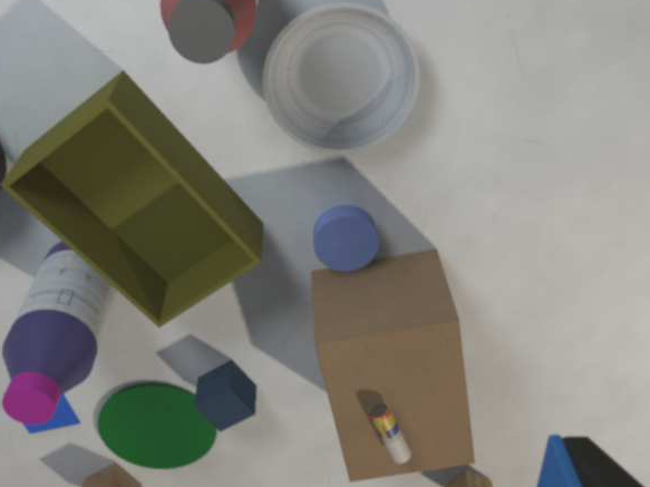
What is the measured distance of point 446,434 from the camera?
531 mm

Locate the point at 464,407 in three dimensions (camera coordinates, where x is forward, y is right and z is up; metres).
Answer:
(0.517, 0.097, -0.114)

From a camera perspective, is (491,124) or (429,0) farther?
(491,124)

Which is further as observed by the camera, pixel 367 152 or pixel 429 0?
pixel 367 152

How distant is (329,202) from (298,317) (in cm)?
10.4

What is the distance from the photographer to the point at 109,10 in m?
0.44

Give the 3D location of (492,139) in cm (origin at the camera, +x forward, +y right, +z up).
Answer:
(50.0, 11.2, 6.9)

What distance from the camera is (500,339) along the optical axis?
1.954 feet

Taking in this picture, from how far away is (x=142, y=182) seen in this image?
1.647 ft

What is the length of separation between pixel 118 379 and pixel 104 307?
0.13 m

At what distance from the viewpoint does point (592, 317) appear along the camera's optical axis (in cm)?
58.7

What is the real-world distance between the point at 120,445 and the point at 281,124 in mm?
338

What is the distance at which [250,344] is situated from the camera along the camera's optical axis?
58.7 centimetres

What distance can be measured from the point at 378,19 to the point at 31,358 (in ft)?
0.94

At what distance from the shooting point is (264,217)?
525 mm

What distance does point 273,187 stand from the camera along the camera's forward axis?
51.2 centimetres
